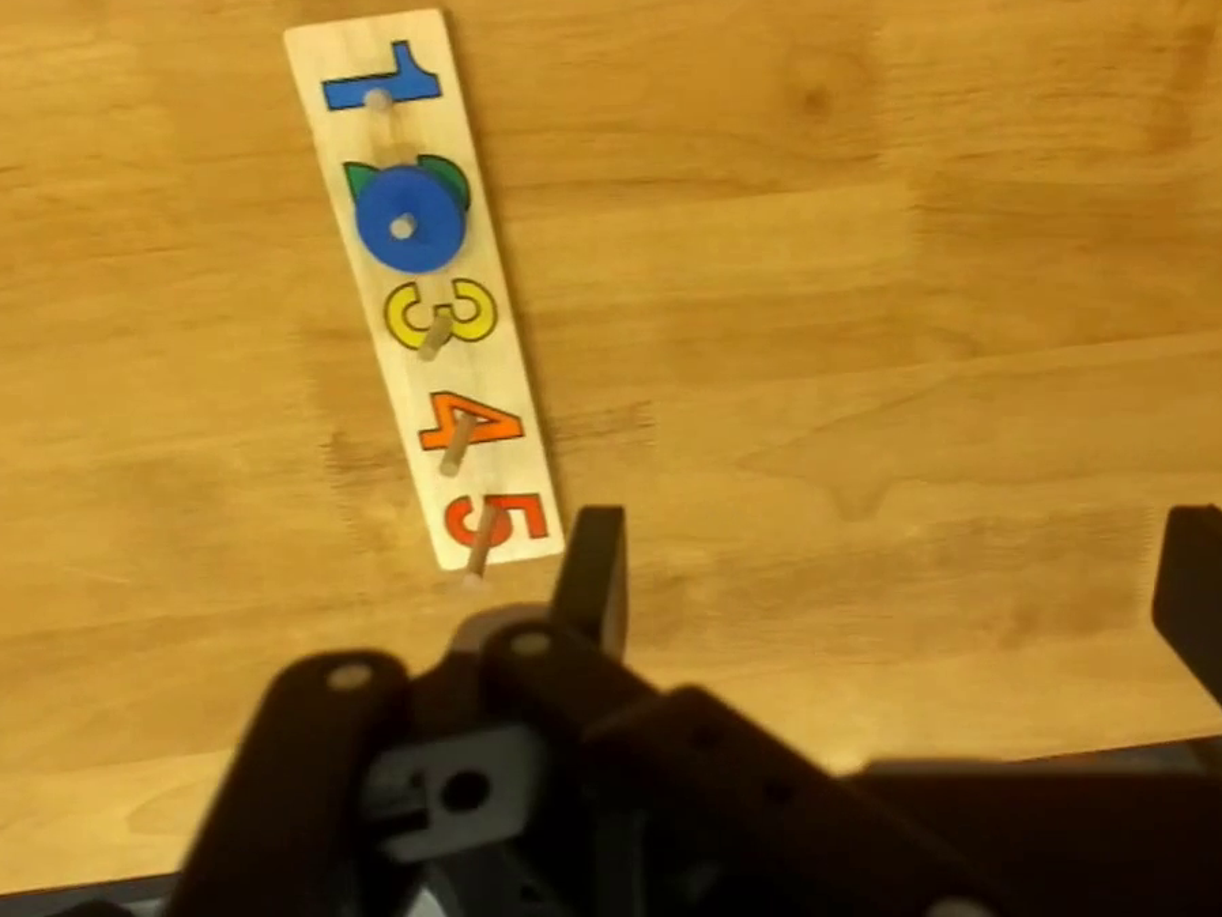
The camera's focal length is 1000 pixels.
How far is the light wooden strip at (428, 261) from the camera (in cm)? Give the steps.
Real size ≈ 21.8 cm
Edges: (361, 17), (512, 561)
Size in the image = √((512 - 361)² + (561 - 17)²) = 565 px
Distance = focal length × real size / size in the image = 1000 × 21.8 / 565 = 38.6 cm
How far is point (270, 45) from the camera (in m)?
0.342
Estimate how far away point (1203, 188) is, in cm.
38.5
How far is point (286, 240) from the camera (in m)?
0.369
